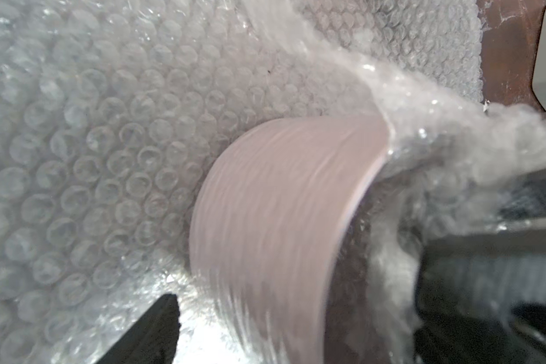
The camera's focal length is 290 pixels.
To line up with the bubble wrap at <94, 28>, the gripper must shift left.
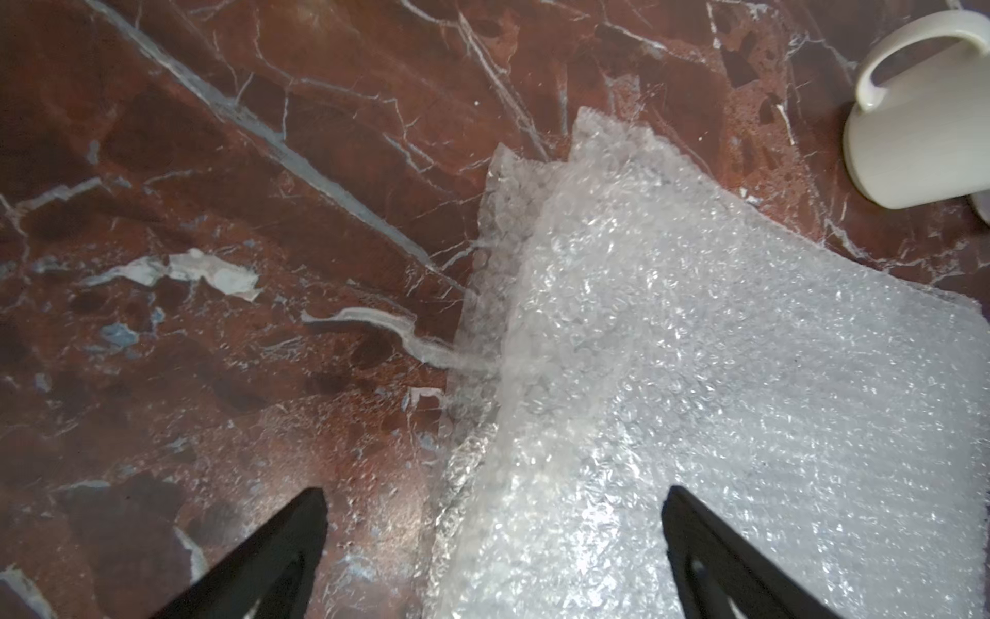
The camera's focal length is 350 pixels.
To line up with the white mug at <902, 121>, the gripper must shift right.
